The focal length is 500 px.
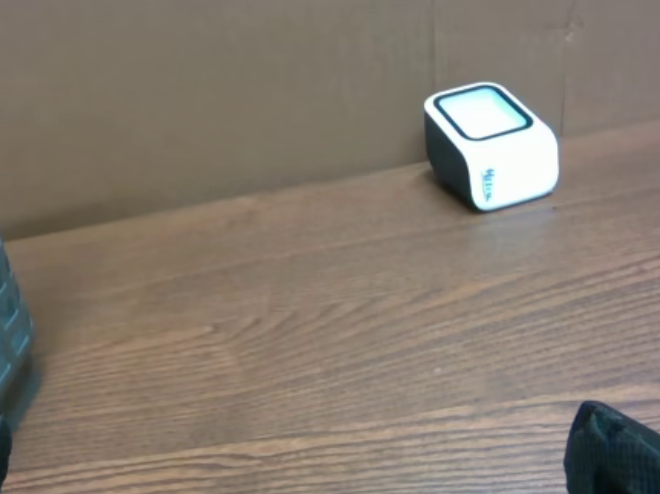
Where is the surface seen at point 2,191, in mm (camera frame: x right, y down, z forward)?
(-428, -73, 604)

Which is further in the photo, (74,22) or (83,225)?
(83,225)

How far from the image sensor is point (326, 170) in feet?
2.057

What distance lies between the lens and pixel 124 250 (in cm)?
54.0

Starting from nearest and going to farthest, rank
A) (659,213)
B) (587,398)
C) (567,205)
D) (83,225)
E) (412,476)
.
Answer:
(412,476)
(587,398)
(659,213)
(567,205)
(83,225)

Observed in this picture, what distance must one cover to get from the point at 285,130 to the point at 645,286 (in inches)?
15.44

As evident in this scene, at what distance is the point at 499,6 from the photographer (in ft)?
1.810

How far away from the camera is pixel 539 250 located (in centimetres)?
42.9

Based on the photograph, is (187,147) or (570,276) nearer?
(570,276)

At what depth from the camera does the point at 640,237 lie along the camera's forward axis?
42.5 centimetres

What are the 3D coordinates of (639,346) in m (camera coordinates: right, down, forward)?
(0.188, 0.061, 0.325)

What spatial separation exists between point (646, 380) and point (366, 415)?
160 mm

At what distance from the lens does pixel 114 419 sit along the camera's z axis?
322 millimetres

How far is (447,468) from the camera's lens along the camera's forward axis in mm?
267

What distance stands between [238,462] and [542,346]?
0.206 meters

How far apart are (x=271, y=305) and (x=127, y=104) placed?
0.327 metres

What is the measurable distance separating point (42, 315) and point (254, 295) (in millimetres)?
211

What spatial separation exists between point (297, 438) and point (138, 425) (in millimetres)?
109

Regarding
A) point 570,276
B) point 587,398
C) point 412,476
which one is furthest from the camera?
point 570,276

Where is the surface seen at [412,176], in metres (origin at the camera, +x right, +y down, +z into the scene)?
(0.093, -0.081, 0.591)

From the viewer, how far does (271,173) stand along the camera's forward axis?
622mm

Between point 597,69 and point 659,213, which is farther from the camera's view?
point 597,69

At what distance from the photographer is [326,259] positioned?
0.461 m
